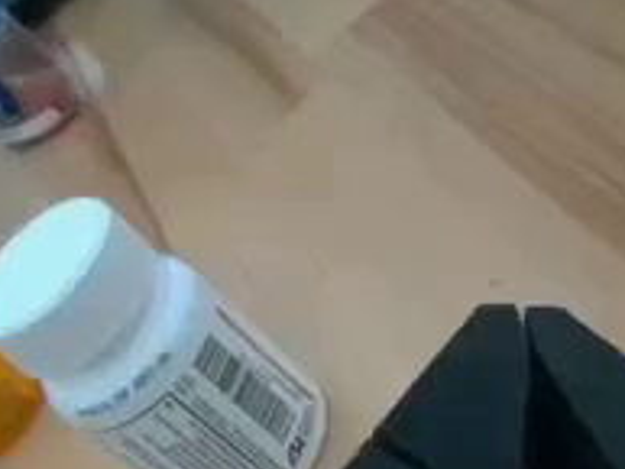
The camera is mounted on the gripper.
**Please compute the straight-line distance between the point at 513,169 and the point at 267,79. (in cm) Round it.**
17

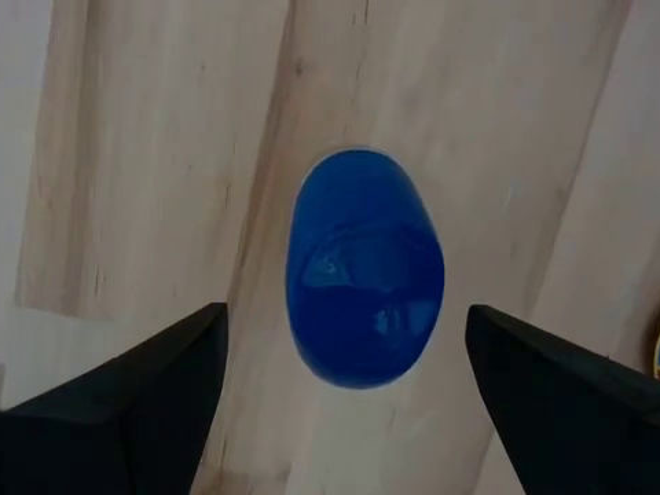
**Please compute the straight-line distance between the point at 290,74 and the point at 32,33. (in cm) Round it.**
11

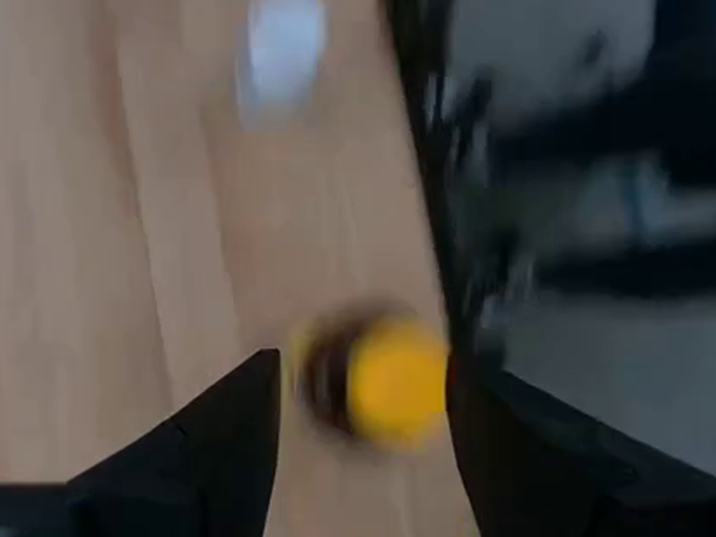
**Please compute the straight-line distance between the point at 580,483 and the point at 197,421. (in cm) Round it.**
5

